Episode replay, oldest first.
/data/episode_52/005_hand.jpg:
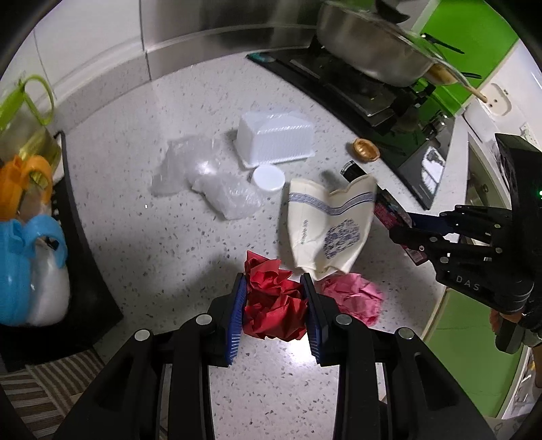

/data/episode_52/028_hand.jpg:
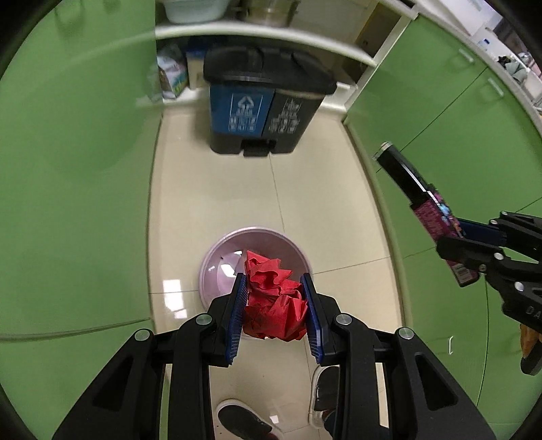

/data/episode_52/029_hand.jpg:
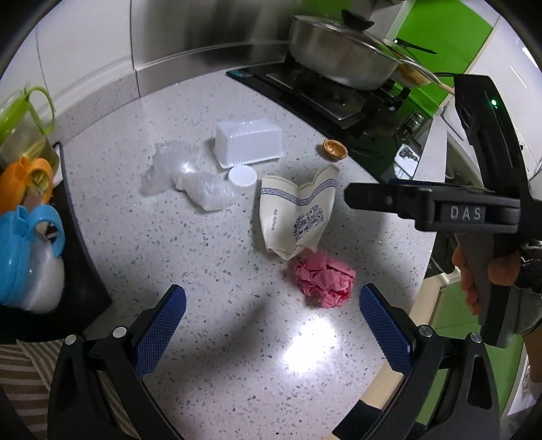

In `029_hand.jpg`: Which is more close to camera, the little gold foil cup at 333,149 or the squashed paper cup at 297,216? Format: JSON {"answer": "squashed paper cup"}
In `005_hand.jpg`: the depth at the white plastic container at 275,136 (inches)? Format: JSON {"answer_in": 7.1}
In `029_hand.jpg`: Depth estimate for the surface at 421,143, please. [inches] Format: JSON {"answer_in": 16.0}
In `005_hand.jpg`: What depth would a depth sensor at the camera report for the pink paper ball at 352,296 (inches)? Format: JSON {"answer_in": 5.7}
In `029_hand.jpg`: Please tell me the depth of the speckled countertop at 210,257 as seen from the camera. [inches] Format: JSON {"answer_in": 7.3}
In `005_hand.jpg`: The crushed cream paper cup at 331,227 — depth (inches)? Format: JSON {"answer_in": 7.3}
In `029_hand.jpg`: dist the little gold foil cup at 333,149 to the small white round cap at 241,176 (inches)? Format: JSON {"answer_in": 5.8}
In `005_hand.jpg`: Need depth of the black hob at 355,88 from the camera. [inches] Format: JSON {"answer_in": 11.9}
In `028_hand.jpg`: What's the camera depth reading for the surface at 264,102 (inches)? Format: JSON {"answer_in": 21.4}
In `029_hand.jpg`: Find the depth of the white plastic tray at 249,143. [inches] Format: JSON {"answer_in": 8.3}
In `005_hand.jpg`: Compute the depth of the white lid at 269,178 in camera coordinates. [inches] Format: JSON {"answer_in": 7.7}
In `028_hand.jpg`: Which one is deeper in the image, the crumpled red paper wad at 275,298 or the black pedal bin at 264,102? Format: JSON {"answer": "black pedal bin"}
